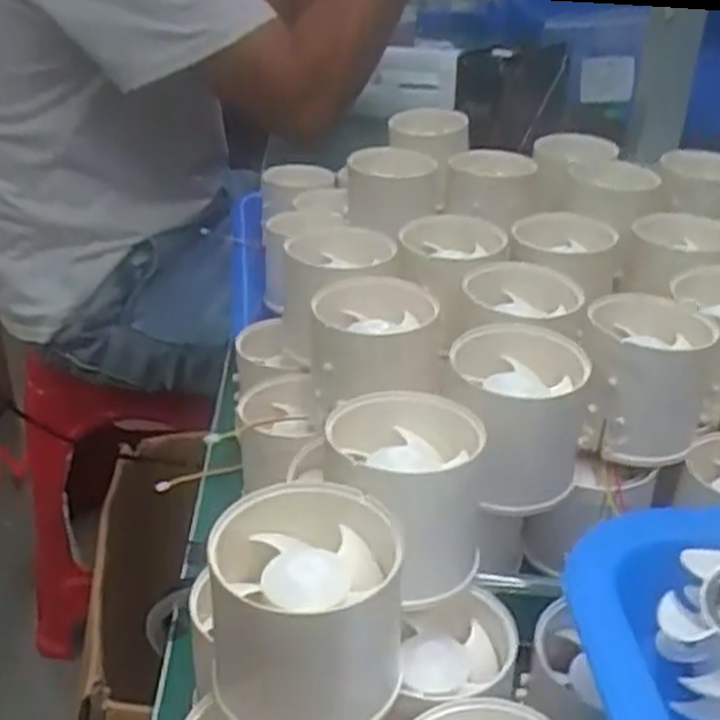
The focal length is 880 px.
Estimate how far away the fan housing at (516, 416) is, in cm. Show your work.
Endpoints: (519, 322), (519, 515)
Actual size ≈ 7.2 cm
Apparent size = 515 - 322 = 193 px
Distance = focal length * actual size / apparent size = 880 * 7.2 / 193 = 32.8 cm
